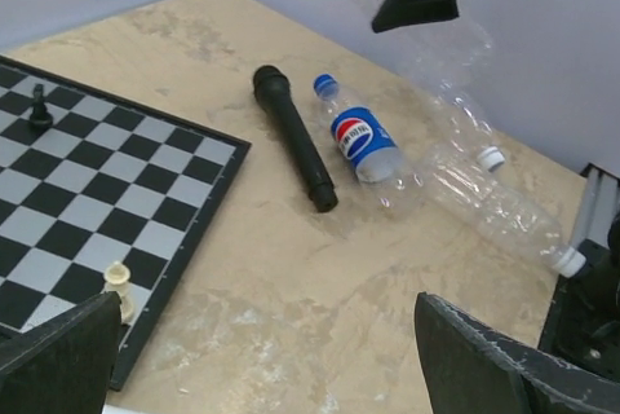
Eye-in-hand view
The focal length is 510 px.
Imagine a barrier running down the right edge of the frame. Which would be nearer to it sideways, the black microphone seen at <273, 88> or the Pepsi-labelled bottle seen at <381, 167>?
The Pepsi-labelled bottle

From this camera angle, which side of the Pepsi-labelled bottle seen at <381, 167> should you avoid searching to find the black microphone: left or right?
Right

